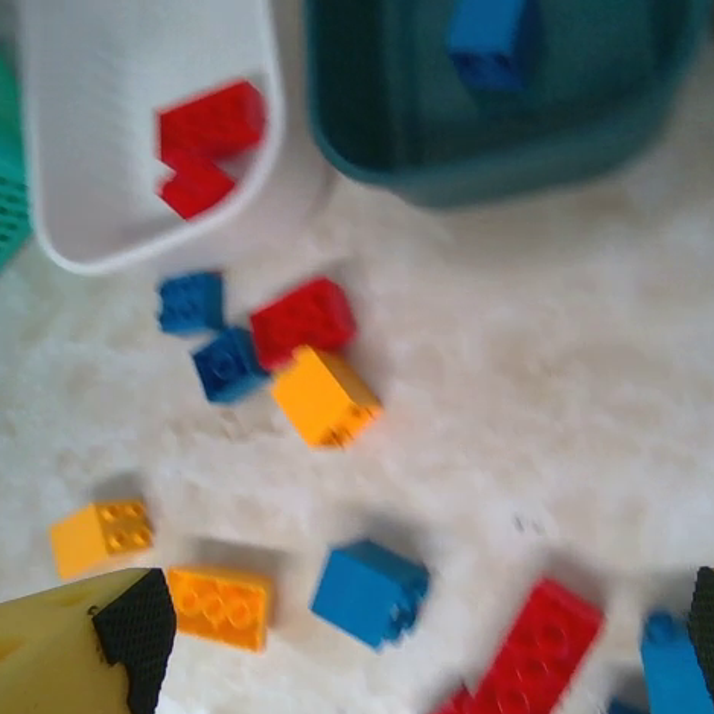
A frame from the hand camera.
Is it the blue block near (x=370, y=594) or the blue lego near (x=492, y=44) that is farther from the gripper's fingertips?
blue lego
For the blue lego near (x=492, y=44), the stationary target, which direction must the orange lego near (x=329, y=404) be moved horizontally in the image?
right
The blue block near (x=370, y=594) remains still. In the picture, must the orange lego near (x=329, y=404) travel down or up to get to it?
down
Would a 420 mm advance along the gripper axis leave the fingertips short of the level of the orange lego near (x=329, y=404)? Return a boolean.
false
